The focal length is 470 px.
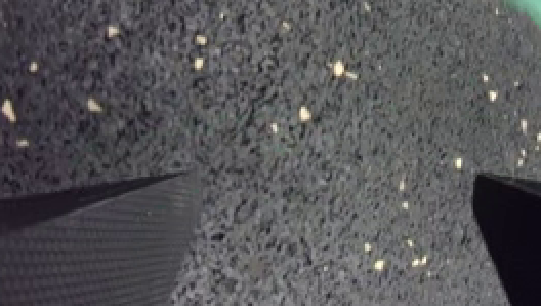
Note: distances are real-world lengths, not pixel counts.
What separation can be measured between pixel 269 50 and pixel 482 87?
0.111m

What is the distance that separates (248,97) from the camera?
154mm

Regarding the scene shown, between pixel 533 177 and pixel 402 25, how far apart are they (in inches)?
4.87

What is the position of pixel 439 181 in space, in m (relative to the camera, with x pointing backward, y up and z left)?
(-0.195, -0.014, -0.073)

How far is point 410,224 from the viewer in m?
0.189

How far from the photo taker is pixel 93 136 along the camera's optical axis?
13.4 centimetres

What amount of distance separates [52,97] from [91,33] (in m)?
0.022

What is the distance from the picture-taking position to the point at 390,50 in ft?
0.581

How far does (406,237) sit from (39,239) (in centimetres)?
16.0

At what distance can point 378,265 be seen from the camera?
18.3 centimetres

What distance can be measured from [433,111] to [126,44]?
0.127 meters

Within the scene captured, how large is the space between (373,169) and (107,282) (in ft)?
0.412

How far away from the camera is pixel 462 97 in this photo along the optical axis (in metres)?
0.197

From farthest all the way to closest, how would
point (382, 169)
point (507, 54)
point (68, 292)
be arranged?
point (507, 54)
point (382, 169)
point (68, 292)

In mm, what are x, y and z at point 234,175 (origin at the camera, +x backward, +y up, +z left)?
(-154, -8, 12)

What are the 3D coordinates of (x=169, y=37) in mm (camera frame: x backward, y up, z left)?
(-140, 35, 32)

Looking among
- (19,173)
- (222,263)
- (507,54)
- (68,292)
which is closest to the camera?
(68,292)

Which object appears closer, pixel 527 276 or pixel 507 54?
pixel 527 276

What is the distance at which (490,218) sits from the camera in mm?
90

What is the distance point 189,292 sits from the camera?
0.151 metres

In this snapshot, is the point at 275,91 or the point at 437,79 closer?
the point at 275,91

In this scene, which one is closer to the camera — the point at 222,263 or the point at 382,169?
the point at 222,263

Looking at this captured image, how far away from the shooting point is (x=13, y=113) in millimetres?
123
